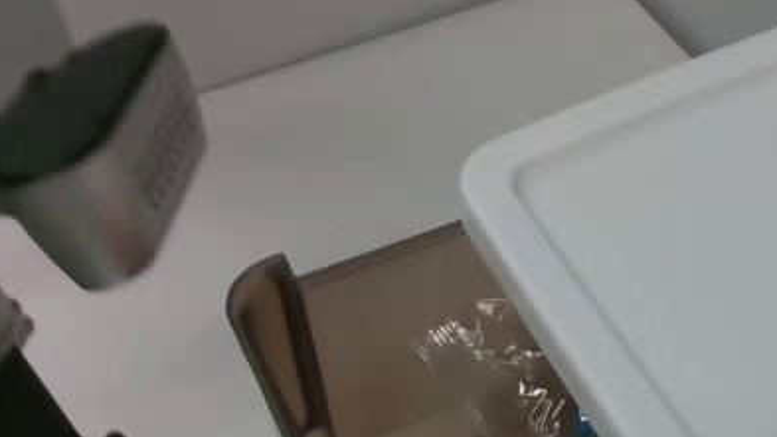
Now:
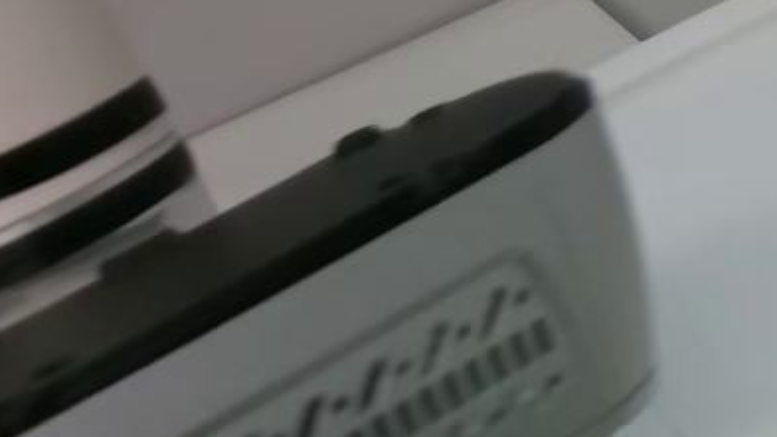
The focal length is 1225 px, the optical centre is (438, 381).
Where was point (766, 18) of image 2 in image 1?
out of view
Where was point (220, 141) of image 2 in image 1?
[238, 99]
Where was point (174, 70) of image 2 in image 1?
[199, 21]
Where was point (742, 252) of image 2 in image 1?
out of view
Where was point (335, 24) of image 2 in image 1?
out of view
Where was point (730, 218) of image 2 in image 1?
out of view
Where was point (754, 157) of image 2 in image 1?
out of view
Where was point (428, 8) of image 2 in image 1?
out of view
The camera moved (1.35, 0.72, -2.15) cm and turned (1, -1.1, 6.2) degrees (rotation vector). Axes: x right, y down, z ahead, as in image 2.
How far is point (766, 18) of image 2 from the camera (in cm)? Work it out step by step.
Same point in image 1: out of view, so can't triangulate
Depth by eye ≈ 39.4 cm
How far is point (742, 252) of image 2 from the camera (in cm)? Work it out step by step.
Same point in image 1: out of view, so can't triangulate
Depth by eye ≈ 33.6 cm
